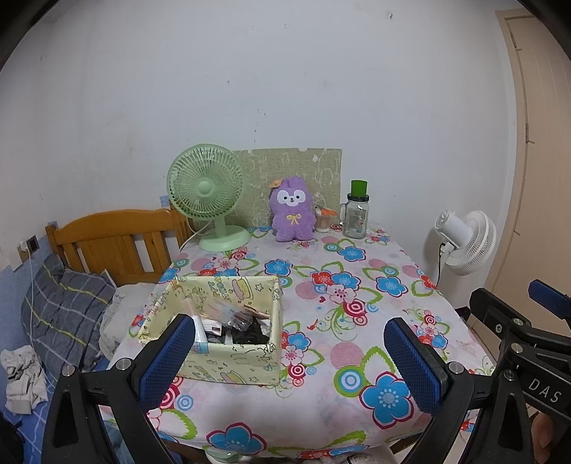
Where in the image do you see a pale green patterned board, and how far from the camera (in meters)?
[325,166], 0.780 meters

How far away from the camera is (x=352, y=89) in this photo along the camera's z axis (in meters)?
0.669

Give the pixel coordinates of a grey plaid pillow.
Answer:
(63, 307)

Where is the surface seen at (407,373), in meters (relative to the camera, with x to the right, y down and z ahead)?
(0.053, 0.060, 0.074)

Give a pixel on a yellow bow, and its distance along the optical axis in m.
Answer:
[294,218], 0.706 m

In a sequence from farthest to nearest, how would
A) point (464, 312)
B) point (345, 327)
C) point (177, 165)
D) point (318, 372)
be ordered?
1. point (464, 312)
2. point (177, 165)
3. point (345, 327)
4. point (318, 372)

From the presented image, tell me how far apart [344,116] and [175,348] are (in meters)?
0.818

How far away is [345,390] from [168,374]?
287 mm

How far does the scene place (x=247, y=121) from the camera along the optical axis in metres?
0.706

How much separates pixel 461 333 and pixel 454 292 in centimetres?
101.8

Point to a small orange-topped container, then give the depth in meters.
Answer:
(325, 218), 0.756 meters

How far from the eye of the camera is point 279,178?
791mm

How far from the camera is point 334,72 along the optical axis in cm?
64.2

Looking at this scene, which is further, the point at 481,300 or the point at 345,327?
the point at 345,327

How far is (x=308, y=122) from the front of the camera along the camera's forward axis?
717 mm

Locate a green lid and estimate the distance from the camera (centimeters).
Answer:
(359, 189), 67.5 centimeters

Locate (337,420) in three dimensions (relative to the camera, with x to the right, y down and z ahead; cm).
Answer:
(6.8, 24.5, 21.8)

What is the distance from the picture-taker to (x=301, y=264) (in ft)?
1.955

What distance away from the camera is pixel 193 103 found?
2.168 ft

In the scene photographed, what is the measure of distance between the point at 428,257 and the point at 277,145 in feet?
2.789

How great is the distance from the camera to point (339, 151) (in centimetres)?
76.1

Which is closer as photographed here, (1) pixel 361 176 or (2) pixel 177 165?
(2) pixel 177 165

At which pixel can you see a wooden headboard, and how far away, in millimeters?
(115, 240), 798 millimeters
